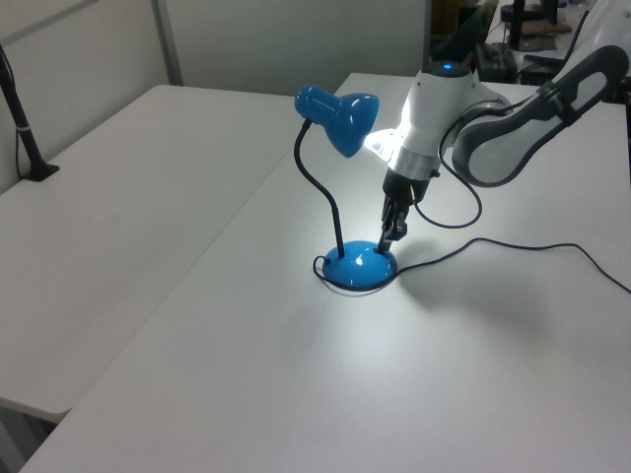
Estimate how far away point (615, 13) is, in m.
0.783
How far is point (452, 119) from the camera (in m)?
0.914
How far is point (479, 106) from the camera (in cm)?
90.1
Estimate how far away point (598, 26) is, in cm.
79.1
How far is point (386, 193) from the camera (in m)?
1.018
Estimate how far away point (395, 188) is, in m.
1.000
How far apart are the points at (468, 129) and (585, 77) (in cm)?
16.3
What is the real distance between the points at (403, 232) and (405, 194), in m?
0.065
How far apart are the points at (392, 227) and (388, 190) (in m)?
0.062
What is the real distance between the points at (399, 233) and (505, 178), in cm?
21.8
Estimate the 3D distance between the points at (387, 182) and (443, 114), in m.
0.160
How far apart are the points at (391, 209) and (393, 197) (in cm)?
3.6
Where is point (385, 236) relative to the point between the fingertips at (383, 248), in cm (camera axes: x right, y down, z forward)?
-0.2, -2.2, -6.2
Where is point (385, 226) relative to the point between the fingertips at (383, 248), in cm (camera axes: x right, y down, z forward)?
-0.1, -4.1, -5.3
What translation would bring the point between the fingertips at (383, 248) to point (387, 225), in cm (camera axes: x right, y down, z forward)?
0.3, -4.3, -5.5
